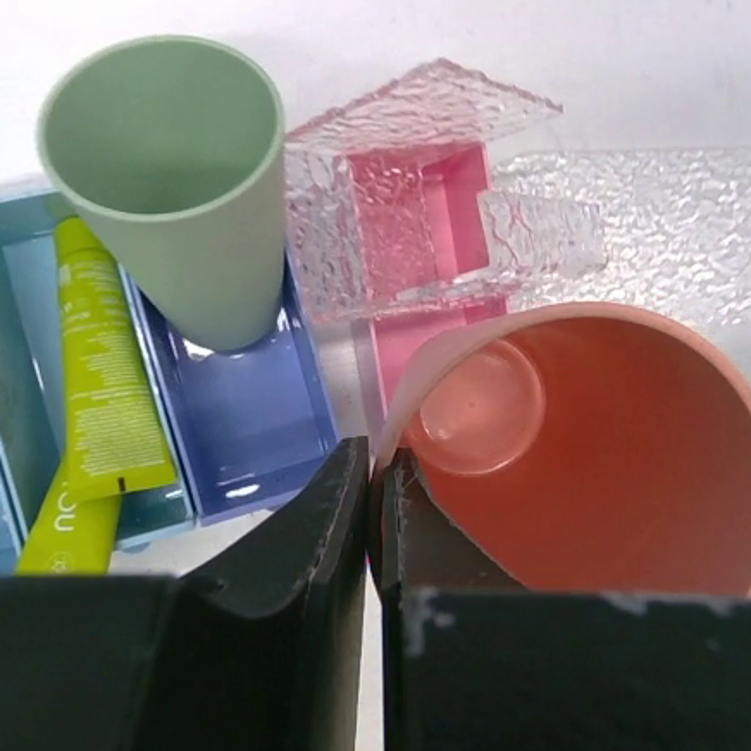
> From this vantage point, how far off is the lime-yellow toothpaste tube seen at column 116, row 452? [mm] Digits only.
304
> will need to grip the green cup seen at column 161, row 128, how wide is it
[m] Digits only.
0.116
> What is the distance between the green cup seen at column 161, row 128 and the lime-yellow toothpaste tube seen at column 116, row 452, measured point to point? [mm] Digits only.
143
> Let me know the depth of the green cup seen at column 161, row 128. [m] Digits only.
0.287
